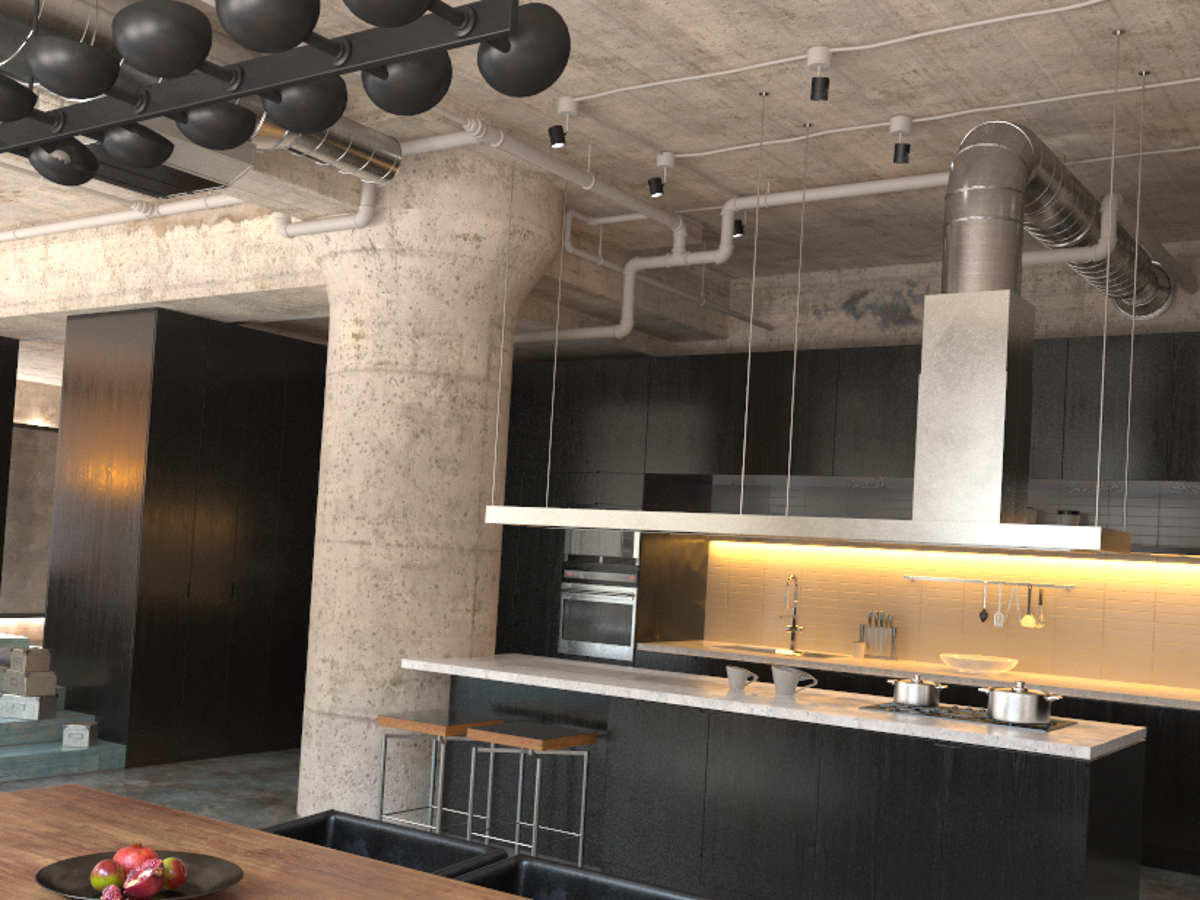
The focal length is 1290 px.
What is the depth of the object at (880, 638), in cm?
917.8
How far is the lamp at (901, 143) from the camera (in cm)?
633.4
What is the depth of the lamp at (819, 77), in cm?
555.3
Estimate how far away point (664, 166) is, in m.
7.074
